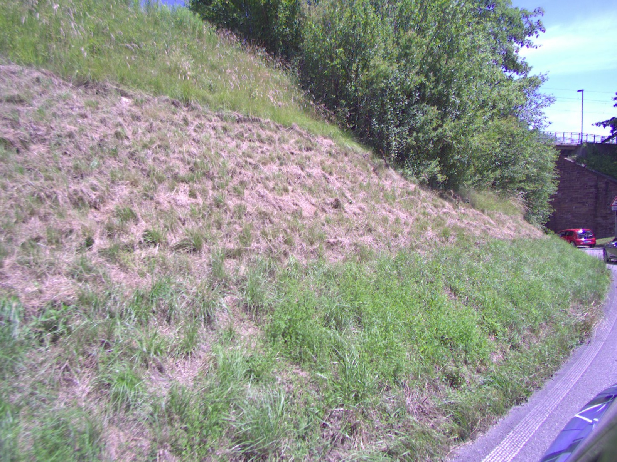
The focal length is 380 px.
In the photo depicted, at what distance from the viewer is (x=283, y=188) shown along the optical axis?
5395 mm

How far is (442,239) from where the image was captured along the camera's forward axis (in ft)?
21.1

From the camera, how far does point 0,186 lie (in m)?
2.97

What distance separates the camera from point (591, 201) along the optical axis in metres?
37.0

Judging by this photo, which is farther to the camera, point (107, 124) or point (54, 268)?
point (107, 124)

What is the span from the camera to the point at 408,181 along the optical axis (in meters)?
8.74

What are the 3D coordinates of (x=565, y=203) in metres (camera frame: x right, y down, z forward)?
(24.38, -2.55, 38.46)

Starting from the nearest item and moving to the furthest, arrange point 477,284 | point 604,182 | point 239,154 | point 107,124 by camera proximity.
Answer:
point 107,124 < point 477,284 < point 239,154 < point 604,182

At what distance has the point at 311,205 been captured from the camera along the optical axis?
5365 mm

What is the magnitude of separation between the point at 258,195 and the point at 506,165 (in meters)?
12.6

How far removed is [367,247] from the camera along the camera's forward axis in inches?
194

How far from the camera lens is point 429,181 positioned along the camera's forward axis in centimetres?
979

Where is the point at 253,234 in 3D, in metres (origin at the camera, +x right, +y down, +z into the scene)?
(-0.59, 0.04, 4.07)

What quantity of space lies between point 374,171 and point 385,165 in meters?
0.38

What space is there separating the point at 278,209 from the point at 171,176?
1353mm

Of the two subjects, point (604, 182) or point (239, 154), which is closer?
point (239, 154)

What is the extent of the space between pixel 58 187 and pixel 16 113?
145 centimetres

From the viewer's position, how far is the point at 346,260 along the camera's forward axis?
436 cm

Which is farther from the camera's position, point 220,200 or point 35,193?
point 220,200

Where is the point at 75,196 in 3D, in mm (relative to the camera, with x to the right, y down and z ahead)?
(-2100, -304, 3305)

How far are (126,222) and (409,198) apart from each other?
18.8 feet

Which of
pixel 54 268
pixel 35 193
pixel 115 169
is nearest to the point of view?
pixel 54 268

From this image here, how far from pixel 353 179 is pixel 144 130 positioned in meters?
3.83
